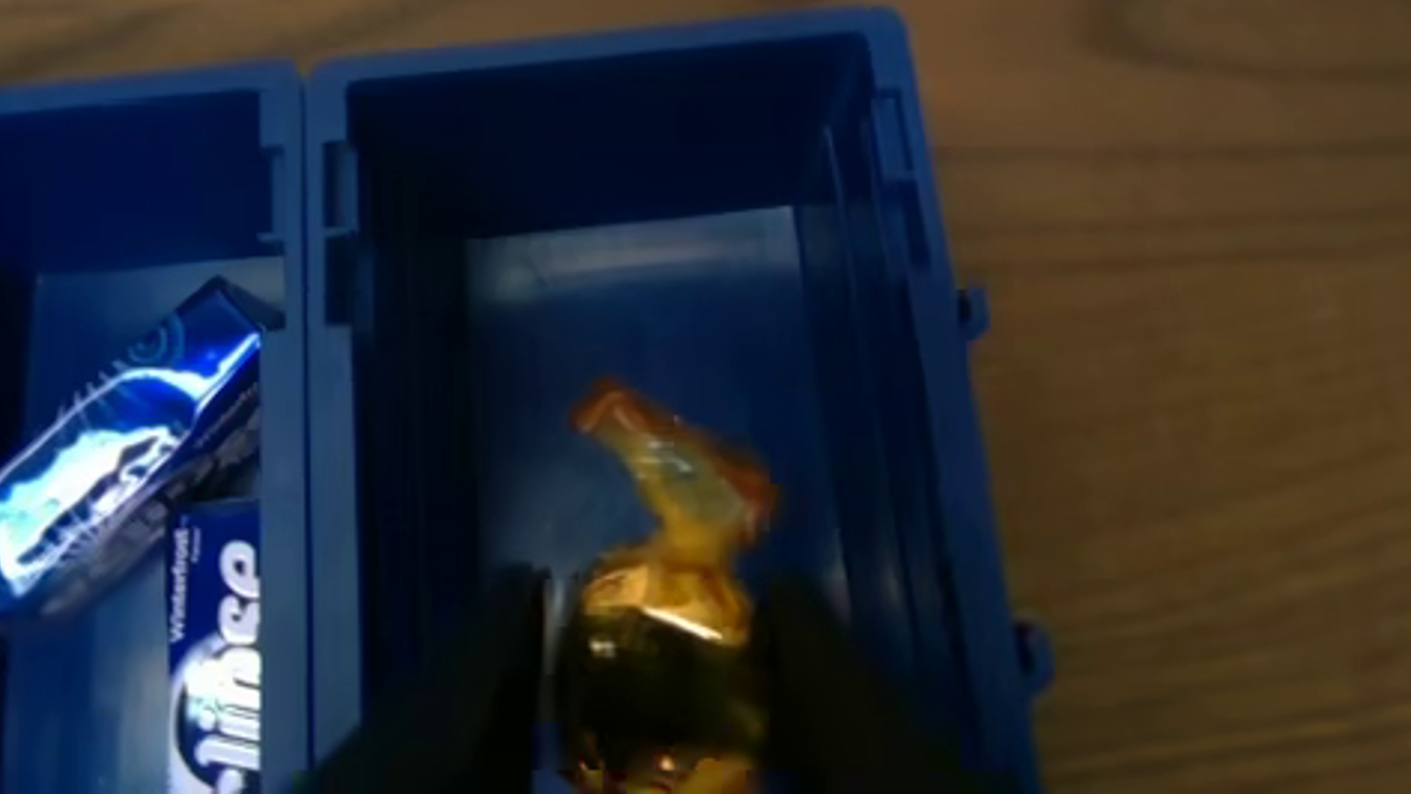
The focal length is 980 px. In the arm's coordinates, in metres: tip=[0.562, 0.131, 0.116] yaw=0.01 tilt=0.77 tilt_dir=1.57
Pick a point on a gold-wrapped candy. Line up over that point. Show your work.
Gold-wrapped candy: pixel (666, 595)
Where the gripper would land: (672, 566)
Offset right in the image ≈ -0.001 m
Offset up in the image ≈ -0.003 m
Image right, in the arm's axes = (cos(yaw), sin(yaw)) = (cos(0.01), sin(0.01)) = (1.000, 0.010)
Image up, in the arm's axes = (-sin(yaw), cos(yaw)) = (-0.010, 1.000)
Move = offset right · image right + offset up · image up = -0.001 · (1.000, 0.010) + (-0.003) · (-0.010, 1.000) = (-0.001, -0.003) m
Target = tip + move = (0.562, 0.131) + (-0.001, -0.003) = (0.561, 0.128) m
Distance to move = √((-0.001)² + (-0.003)²) = 0.003 m
Lined up before moving (within 0.02 m)? 0.003 < 0.02, so yes
